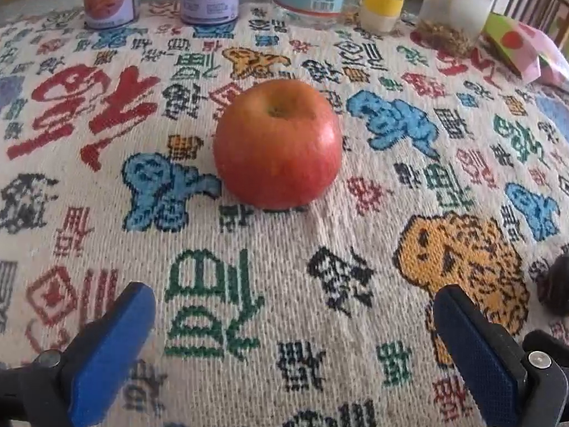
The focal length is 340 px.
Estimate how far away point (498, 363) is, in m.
0.065
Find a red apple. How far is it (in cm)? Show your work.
Pixel: (276, 141)
Edge pixels: (214, 159), (340, 130)
Apparent size = √((340 - 214)² + (159 - 130)²) = 129 px
True size ≈ 6.1 cm
Distance from the camera = focal length · true size / apparent size = 340 · 6.1 / 129 = 16.1 cm
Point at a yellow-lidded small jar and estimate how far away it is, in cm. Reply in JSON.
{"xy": [381, 5], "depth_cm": 33.0}
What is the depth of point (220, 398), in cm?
11.9
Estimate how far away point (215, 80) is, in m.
0.250
